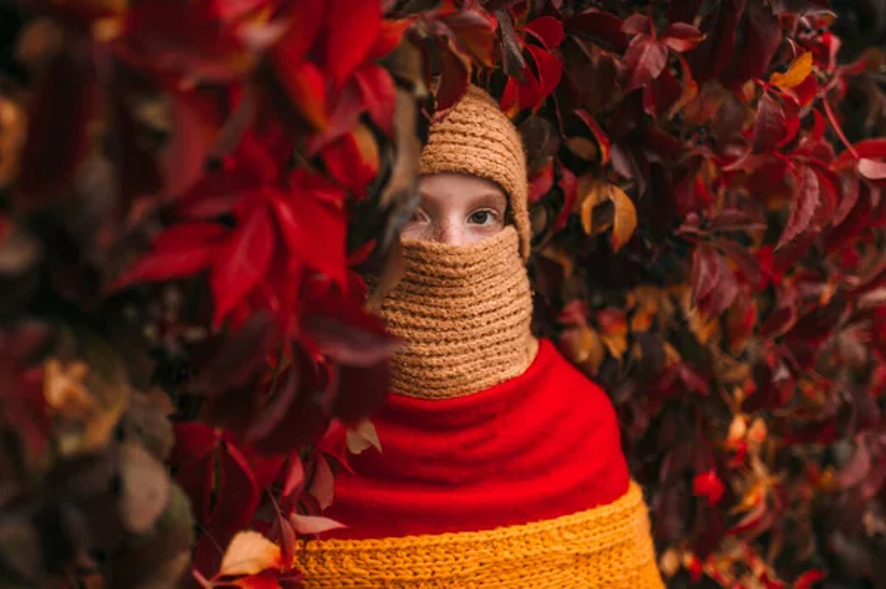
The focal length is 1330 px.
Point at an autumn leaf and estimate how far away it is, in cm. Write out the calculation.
Location: (241, 262)
Endpoints: (213, 324), (266, 208)
Apparent size = sqrt((266 - 213)^2 + (324 - 208)^2) = 128 px
Physical size ≈ 8.6 cm
Distance from the camera = focal length * physical size / apparent size = 1330 * 8.6 / 128 = 89.4 cm
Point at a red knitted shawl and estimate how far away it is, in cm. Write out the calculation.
Location: (486, 458)
Endpoints: (327, 511), (616, 422)
Apparent size = sqrt((616 - 327)^2 + (511 - 422)^2) = 302 px
Physical size ≈ 28.6 cm
Distance from the camera = focal length * physical size / apparent size = 1330 * 28.6 / 302 = 126.0 cm
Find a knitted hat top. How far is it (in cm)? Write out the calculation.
Location: (482, 152)
Endpoints: (451, 109), (527, 257)
Apparent size = sqrt((527 - 451)^2 + (257 - 109)^2) = 166 px
Physical size ≈ 15.7 cm
Distance from the camera = focal length * physical size / apparent size = 1330 * 15.7 / 166 = 125.8 cm
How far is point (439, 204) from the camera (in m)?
1.240
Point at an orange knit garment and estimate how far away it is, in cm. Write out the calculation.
Location: (459, 316)
Endpoints: (426, 397), (508, 226)
Apparent size = sqrt((508 - 426)^2 + (397 - 226)^2) = 190 px
Physical size ≈ 17.8 cm
Distance from the camera = focal length * physical size / apparent size = 1330 * 17.8 / 190 = 124.6 cm
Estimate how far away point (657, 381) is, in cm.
148.9
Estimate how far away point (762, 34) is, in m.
1.282
